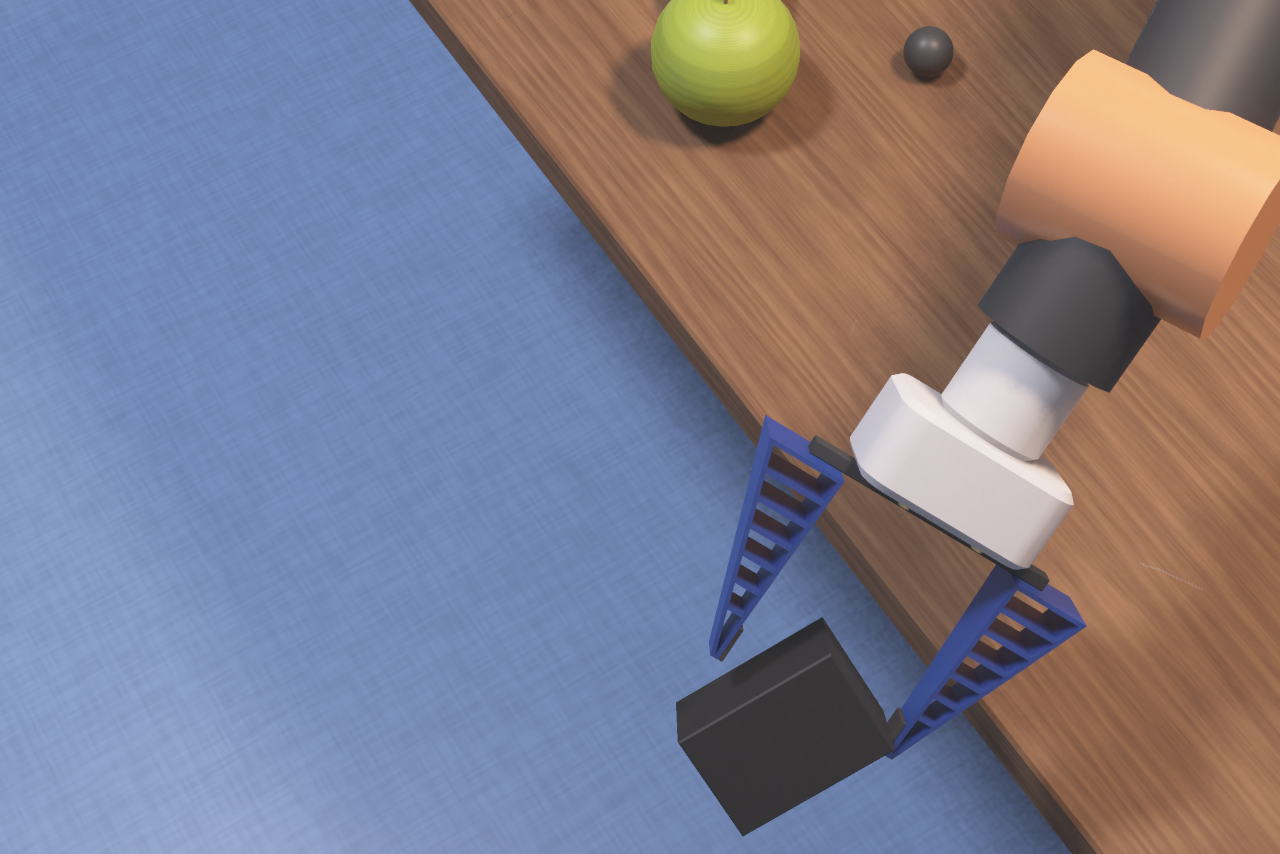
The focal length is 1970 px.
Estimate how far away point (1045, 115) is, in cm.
72.5
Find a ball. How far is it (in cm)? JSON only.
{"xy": [928, 51], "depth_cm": 107.6}
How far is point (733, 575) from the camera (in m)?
0.78
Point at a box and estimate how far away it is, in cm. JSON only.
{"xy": [782, 727], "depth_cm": 78.7}
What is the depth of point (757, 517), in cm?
78.5
